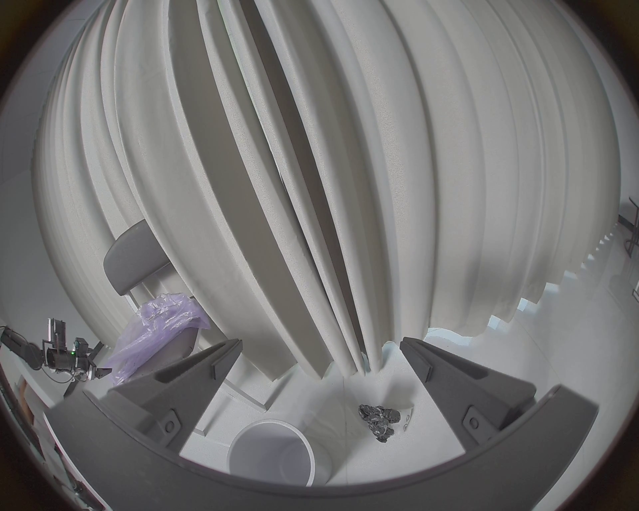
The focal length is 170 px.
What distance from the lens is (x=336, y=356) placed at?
49.8 centimetres

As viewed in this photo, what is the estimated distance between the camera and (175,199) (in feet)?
1.103

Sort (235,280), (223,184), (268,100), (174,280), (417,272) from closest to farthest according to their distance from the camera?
(268,100), (223,184), (417,272), (235,280), (174,280)

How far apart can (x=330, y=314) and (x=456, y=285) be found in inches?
16.07

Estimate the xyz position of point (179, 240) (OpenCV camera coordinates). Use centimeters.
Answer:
(-35.5, -4.1, 36.4)

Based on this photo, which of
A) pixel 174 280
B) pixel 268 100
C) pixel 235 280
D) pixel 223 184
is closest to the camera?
pixel 268 100

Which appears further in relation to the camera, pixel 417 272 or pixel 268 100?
pixel 417 272

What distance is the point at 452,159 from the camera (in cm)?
29.6

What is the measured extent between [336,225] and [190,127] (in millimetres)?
332

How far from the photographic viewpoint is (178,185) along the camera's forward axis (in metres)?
0.332

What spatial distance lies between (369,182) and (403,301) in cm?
34.4

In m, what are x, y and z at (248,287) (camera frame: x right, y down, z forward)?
(-0.216, 0.093, 0.498)

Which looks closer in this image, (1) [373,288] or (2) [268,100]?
(2) [268,100]

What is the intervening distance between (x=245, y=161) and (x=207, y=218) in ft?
0.729

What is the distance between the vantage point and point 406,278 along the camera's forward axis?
1.385 ft

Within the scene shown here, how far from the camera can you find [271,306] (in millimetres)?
404

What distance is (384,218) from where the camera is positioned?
38.3cm

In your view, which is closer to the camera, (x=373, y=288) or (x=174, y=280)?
(x=373, y=288)

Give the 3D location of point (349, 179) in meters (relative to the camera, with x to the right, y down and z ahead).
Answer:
(0.055, -0.141, 0.296)

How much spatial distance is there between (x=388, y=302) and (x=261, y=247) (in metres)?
0.415

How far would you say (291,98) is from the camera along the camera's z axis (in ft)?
0.782

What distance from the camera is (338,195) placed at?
0.887 ft

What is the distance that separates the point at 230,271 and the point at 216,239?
0.097 meters
